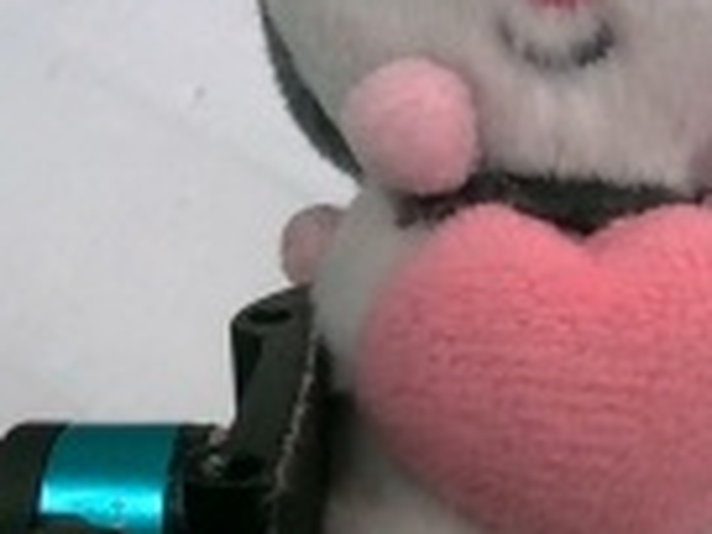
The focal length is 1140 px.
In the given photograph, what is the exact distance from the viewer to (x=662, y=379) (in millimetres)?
73

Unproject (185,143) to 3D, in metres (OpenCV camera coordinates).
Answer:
(-0.057, -0.041, 0.397)

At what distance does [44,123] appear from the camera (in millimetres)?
410

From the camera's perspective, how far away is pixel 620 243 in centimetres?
7.7

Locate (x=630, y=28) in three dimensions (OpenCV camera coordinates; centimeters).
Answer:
(1.9, -1.6, 7.9)

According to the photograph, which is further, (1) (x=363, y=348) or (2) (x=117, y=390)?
(2) (x=117, y=390)

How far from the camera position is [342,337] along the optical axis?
87 millimetres

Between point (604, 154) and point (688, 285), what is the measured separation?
0.51 inches

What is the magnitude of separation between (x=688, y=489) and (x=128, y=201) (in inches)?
12.55

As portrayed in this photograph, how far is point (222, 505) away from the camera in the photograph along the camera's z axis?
7.2cm

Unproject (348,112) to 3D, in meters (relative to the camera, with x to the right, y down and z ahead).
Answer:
(0.000, -0.011, 0.085)

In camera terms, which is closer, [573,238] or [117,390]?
[573,238]

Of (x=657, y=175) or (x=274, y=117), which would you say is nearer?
(x=657, y=175)

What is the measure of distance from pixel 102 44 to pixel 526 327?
15.52 inches

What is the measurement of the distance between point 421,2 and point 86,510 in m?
0.043

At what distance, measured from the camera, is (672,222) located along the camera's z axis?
0.078m

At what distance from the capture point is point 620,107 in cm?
8.1

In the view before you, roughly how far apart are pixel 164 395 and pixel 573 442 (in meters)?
0.255

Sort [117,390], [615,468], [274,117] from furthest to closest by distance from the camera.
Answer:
[274,117]
[117,390]
[615,468]

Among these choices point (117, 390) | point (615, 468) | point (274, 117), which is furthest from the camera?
point (274, 117)

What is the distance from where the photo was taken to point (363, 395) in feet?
0.271

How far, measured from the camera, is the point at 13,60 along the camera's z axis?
17.34 inches
